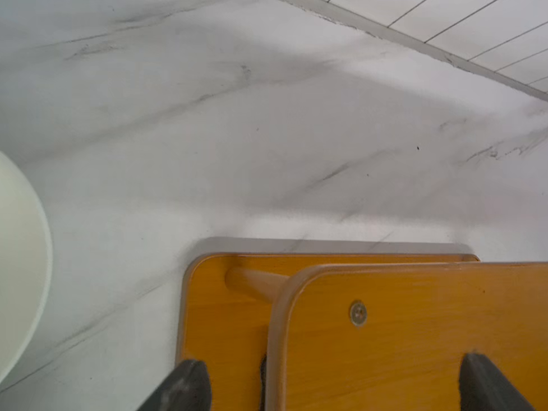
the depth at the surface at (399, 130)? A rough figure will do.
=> The depth of the surface at (399, 130) is 36 centimetres.
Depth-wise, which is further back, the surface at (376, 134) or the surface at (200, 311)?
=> Between the surface at (376, 134) and the surface at (200, 311), the more distant from the lens is the surface at (376, 134).
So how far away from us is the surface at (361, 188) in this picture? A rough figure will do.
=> From the viewpoint of this photo, the surface at (361, 188) is 33 centimetres away.
